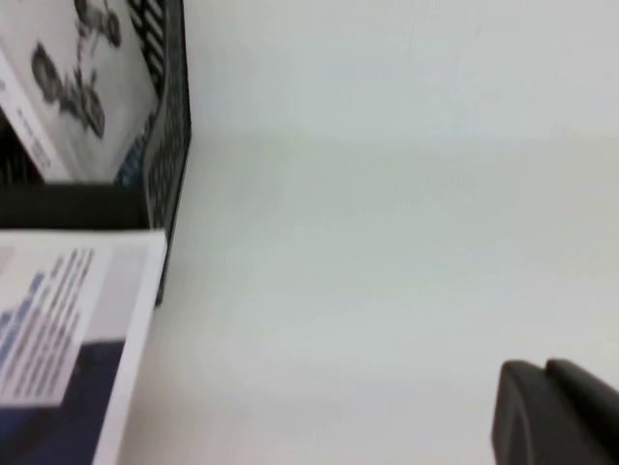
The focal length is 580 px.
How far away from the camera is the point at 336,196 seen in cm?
50.0

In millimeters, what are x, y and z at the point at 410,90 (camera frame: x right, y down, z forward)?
(99, -148, 565)

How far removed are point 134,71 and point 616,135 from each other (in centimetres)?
47.5

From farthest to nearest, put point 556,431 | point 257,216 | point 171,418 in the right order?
point 257,216 > point 171,418 > point 556,431

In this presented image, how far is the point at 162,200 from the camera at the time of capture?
0.389 m

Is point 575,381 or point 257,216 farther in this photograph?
point 257,216

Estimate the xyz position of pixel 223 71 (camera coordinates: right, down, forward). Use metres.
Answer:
(-0.077, -0.160, 0.542)

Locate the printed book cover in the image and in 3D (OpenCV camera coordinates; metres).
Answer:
[68, 320], at (-0.111, 0.035, 0.273)

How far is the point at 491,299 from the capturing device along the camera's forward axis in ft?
1.338

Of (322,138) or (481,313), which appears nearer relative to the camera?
(481,313)

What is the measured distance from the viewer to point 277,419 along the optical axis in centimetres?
31.9

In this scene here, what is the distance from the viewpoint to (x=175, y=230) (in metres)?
0.448

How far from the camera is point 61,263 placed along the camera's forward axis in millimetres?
304

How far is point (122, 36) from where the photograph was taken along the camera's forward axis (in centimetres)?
43.3

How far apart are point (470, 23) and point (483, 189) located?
5.84 inches

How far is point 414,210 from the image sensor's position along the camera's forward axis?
491mm

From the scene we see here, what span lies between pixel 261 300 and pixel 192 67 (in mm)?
257

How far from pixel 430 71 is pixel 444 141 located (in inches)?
2.88
